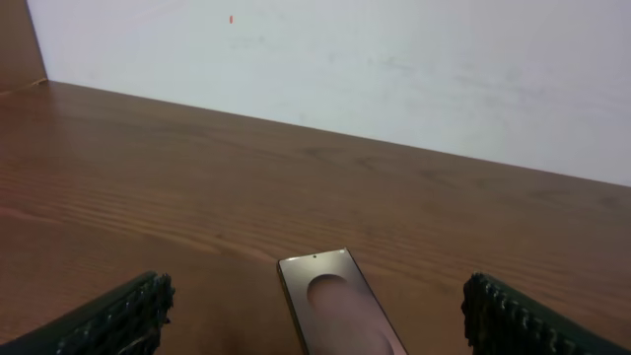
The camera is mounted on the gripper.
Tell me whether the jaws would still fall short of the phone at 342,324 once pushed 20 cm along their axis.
No
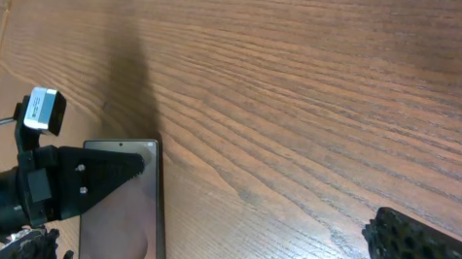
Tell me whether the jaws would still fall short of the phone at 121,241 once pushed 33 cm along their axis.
No
